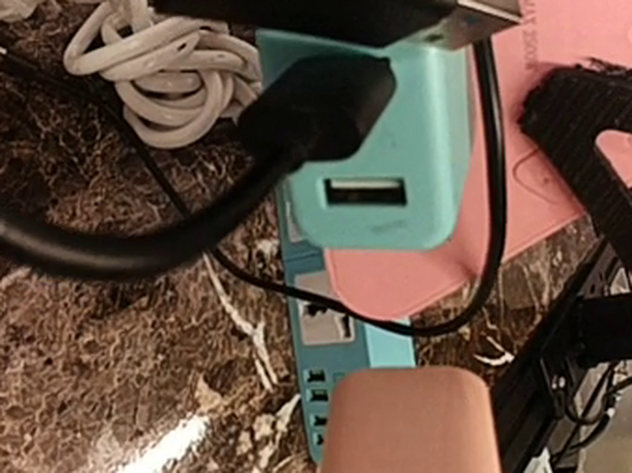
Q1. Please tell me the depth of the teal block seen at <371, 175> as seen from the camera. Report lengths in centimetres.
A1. 8.9 centimeters

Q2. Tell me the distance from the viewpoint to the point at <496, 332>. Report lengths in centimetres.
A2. 45.3 centimeters

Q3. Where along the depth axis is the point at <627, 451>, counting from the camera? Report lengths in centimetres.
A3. 62.1 centimeters

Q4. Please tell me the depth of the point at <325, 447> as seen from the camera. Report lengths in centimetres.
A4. 9.1 centimeters

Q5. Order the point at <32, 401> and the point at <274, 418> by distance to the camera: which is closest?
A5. The point at <32, 401>

